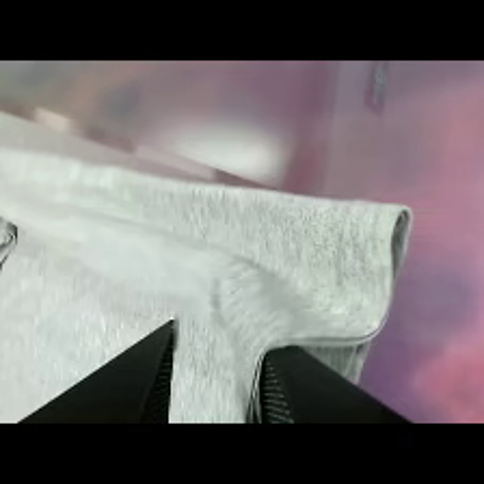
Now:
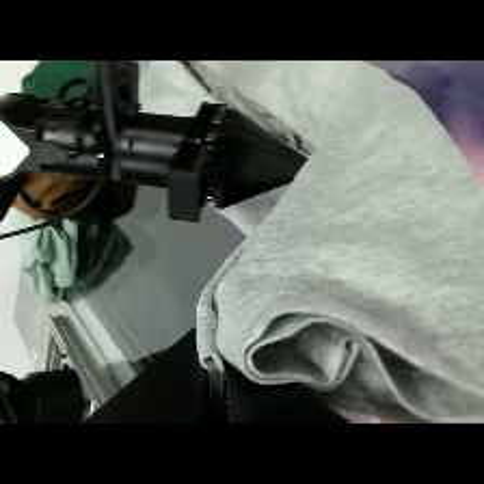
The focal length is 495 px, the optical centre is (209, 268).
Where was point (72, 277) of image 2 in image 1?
out of view
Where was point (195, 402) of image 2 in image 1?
on the gripper
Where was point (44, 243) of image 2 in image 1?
out of view
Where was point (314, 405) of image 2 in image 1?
on the gripper
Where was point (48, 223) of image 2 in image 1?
out of view
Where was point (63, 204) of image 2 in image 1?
out of view
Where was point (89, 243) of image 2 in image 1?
out of view
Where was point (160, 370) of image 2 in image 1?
on the gripper
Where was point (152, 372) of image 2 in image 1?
on the gripper
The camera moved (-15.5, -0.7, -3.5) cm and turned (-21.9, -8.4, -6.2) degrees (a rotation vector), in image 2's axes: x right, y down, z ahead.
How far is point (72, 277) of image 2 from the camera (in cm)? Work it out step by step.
In image 1: out of view, so can't triangulate
Depth by eye ≈ 87.0 cm
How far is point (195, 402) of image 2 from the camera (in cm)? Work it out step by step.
In image 1: it moves with the camera, so can't triangulate
Depth by eye ≈ 12.0 cm
